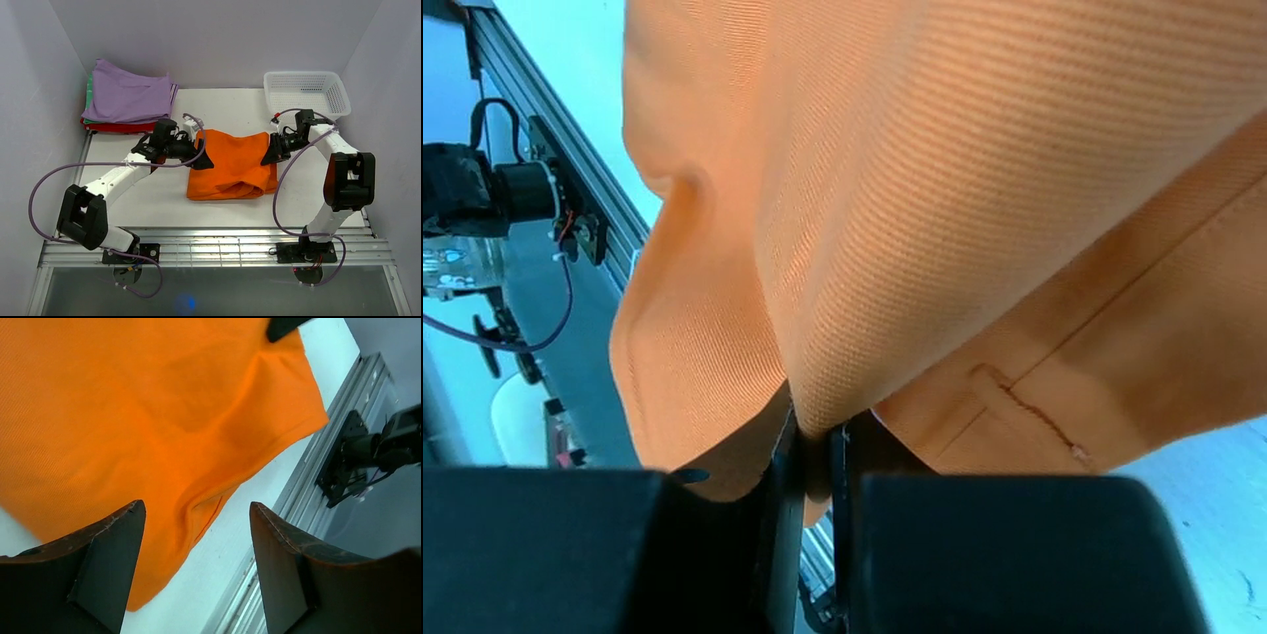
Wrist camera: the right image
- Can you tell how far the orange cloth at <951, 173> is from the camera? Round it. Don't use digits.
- eight centimetres
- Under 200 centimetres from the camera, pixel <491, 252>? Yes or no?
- yes
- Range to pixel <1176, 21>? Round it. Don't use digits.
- seven centimetres
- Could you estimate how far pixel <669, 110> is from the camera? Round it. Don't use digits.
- twenty-nine centimetres
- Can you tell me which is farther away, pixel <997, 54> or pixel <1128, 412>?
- pixel <1128, 412>
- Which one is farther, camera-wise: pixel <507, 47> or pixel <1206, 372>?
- pixel <507, 47>
